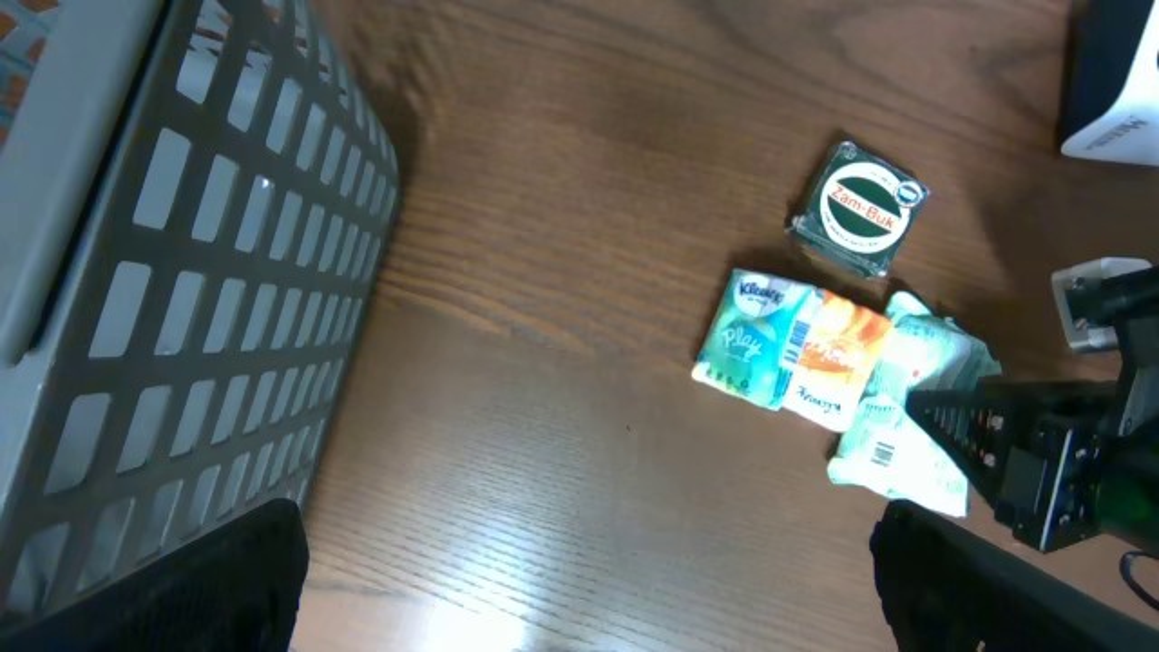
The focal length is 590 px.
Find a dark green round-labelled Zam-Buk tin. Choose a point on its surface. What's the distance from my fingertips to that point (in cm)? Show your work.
Where the fingertips would meet: pixel (578, 535), depth ≈ 9.5 cm
Dark green round-labelled Zam-Buk tin: pixel (866, 198), depth ≈ 35.8 cm
Forward = object depth − fingertip depth = 35.8 − 9.5 = 26.3 cm
Right of the fingertips ≈ 17.4 cm
Down from the fingertips ≈ -11.3 cm
Distance = √(forward² + right² + down²) = √(26.3² + 17.4² + (-11.3)²) = 33.5 cm
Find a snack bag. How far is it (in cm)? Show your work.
Position in the image: (852, 332)
Opposite edges: (812, 419), (860, 306)
Size in pixels = √((860 − 812)² + (419 − 306)²) = 123 px
Actual size ≈ 7.4 cm
Distance = focal length × actual size / size in pixels = 590 × 7.4 / 123 = 35.5 cm
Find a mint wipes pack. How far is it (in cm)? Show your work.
Position in the image: (754, 343)
Opposite edges: (734, 396), (779, 277)
Size in pixels = √((779 − 734)² + (396 − 277)²) = 127 px
Actual size ≈ 7.4 cm
Distance = focal length × actual size / size in pixels = 590 × 7.4 / 127 = 34.4 cm
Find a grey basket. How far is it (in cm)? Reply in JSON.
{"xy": [191, 245], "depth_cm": 17.6}
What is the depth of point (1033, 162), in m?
0.382
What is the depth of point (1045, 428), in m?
0.257
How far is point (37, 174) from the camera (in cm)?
12.8
